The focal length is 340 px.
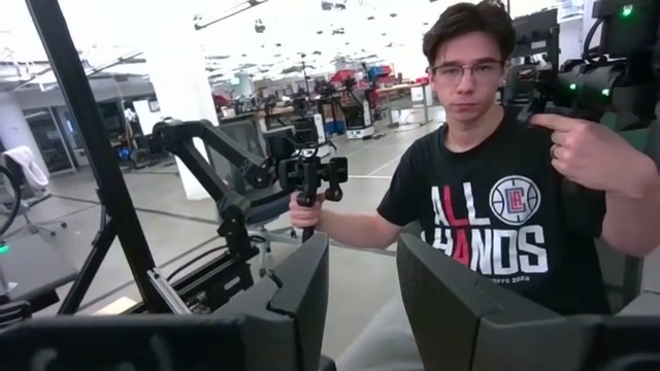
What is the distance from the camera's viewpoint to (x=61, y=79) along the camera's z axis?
0.535 metres

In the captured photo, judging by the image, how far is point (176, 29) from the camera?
12.471ft

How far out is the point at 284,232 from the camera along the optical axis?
301.4 cm

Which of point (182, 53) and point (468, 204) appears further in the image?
point (182, 53)

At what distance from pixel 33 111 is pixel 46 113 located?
0.452 feet

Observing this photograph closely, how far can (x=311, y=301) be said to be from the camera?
71 millimetres

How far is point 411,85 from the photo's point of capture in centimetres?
590.6

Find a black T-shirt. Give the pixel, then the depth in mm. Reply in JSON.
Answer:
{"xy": [485, 215], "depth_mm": 732}

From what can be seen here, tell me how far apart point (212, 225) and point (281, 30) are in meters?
3.531

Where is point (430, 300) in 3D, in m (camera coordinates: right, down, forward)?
(0.023, 0.026, 0.078)

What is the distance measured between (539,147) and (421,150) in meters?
0.270

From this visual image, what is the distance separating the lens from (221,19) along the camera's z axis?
5074mm

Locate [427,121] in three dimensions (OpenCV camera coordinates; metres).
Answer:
(1.706, -1.226, 6.015)

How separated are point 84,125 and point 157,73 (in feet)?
12.626

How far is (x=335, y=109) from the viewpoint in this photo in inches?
227.69

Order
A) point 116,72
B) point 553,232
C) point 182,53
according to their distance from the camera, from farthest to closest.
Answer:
point 116,72 > point 182,53 > point 553,232

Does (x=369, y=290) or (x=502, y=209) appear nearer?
(x=502, y=209)

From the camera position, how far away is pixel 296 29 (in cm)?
540.9
